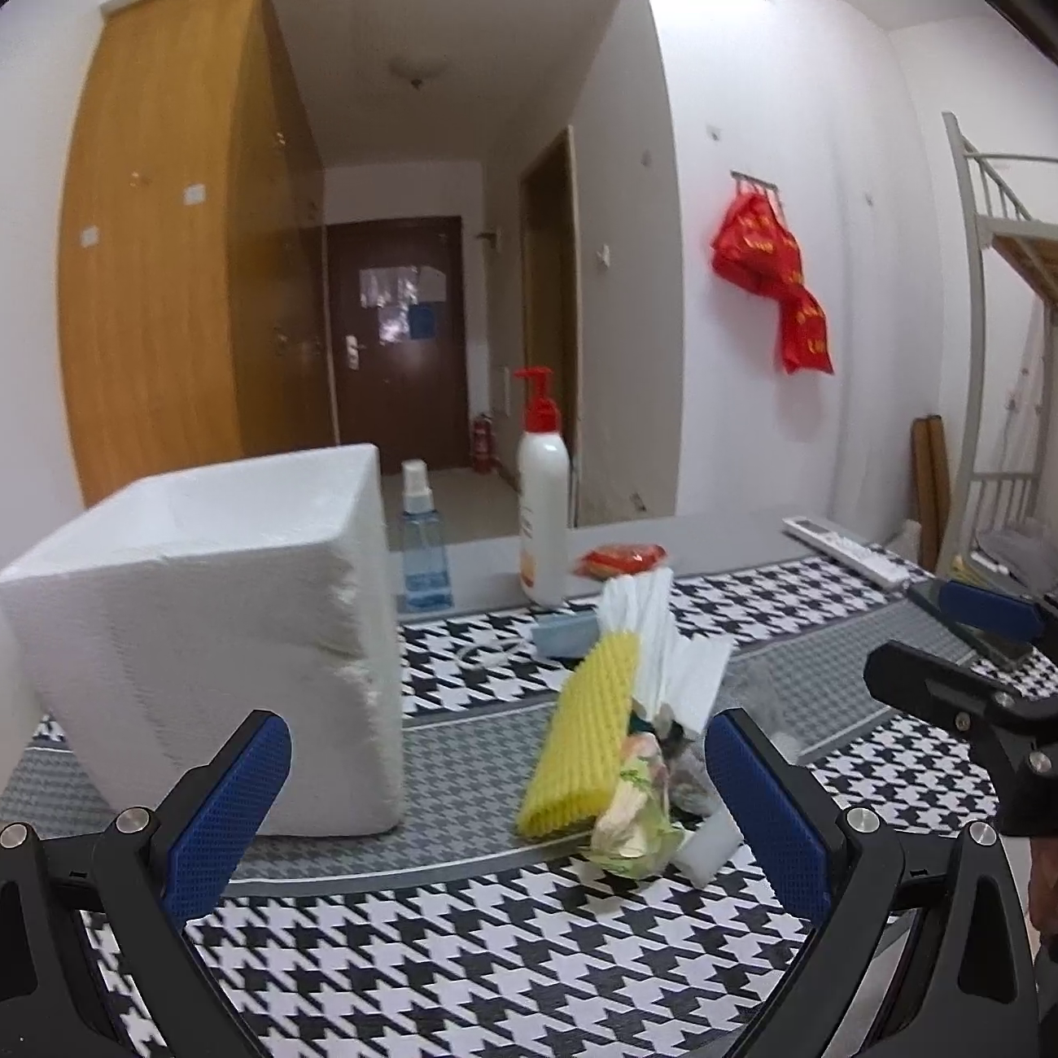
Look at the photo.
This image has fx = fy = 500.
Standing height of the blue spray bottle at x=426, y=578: 118 mm
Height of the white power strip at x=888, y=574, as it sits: 19 mm
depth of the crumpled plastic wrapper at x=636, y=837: 188 mm
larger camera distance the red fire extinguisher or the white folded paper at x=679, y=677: the red fire extinguisher
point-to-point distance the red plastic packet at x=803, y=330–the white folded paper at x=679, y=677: 1507 mm
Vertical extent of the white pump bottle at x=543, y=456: 157 mm
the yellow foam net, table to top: 58 mm
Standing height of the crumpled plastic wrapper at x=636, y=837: 41 mm
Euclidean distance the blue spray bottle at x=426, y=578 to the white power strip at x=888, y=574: 481 mm
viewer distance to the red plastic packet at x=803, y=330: 1234 mm
